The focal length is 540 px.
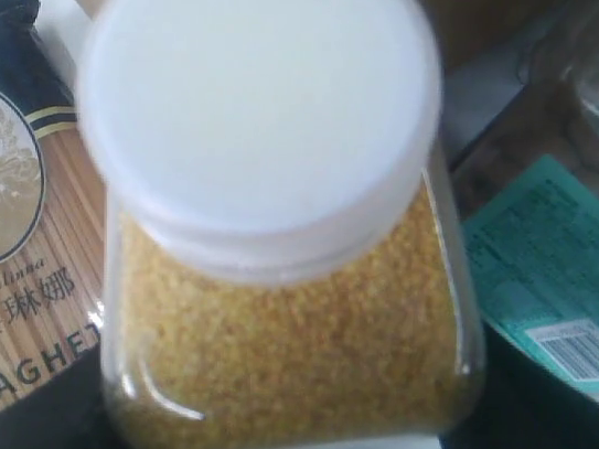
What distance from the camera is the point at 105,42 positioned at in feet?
0.210

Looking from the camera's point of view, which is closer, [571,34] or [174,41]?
[174,41]

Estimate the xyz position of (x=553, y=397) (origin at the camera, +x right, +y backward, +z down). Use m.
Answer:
(0.035, -0.078, 0.024)

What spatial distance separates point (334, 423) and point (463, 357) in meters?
0.019

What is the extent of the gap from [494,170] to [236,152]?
3.50 inches

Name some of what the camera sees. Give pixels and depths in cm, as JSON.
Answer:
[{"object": "yellow-grain bottle", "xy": [285, 353], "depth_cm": 7.3}]

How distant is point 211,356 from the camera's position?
7.2 centimetres

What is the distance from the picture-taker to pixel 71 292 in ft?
0.574

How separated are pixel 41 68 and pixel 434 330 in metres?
0.195

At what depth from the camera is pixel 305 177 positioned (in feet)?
0.202

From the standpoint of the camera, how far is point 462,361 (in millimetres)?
75

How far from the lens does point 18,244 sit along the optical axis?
0.180 m

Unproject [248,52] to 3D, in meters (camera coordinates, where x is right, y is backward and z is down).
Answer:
(-0.006, -0.064, -0.021)

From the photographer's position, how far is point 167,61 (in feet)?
0.209

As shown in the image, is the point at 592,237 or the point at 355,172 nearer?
the point at 355,172

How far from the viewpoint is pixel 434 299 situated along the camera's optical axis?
0.076 meters

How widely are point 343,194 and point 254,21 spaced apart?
24mm

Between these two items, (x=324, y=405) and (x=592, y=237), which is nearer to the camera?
(x=324, y=405)
